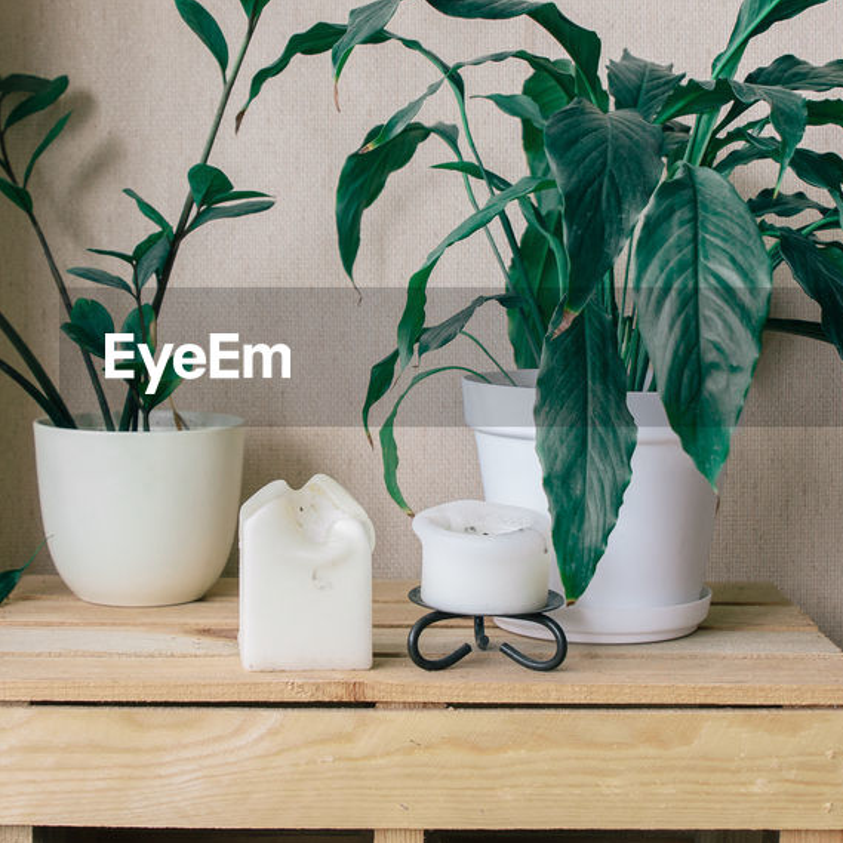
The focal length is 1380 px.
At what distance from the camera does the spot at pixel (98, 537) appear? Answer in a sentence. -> The depth is 92.5 centimetres.
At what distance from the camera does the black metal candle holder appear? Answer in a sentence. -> The depth is 82.8 centimetres.
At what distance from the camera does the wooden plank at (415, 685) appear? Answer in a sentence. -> The depth is 80.2 centimetres.
